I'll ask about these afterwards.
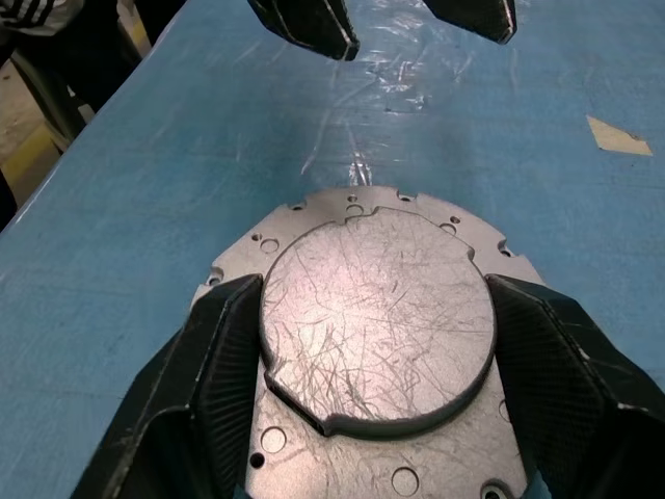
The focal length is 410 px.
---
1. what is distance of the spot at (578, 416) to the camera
Roughly 6.4 centimeters from the viewpoint.
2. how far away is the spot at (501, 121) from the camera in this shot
Somewhere near 20.2 centimeters.
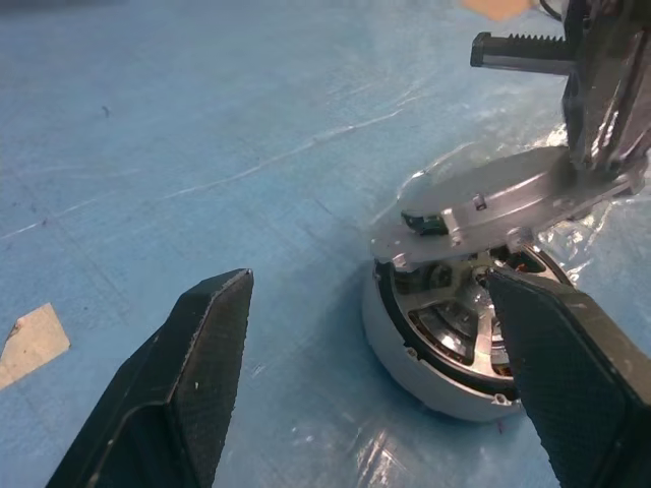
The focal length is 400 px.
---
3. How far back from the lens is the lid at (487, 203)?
12.5 centimeters or so.
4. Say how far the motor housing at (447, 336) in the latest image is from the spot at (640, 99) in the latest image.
approx 9.5 centimeters
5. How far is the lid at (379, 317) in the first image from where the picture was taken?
Depth: 8.9 centimeters.
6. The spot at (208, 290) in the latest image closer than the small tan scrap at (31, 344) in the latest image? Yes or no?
Yes.
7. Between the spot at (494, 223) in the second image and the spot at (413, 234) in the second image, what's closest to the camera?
The spot at (494, 223) in the second image is the nearer one.
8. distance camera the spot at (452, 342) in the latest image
The spot at (452, 342) in the latest image sits about 15.1 centimeters away.
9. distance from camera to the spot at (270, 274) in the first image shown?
Its depth is about 9.8 centimeters.
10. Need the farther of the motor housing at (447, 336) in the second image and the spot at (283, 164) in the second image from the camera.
The spot at (283, 164) in the second image.
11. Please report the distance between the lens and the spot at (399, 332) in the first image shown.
It's 8.6 centimeters away.
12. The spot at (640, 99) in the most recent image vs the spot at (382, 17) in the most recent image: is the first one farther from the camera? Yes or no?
No.
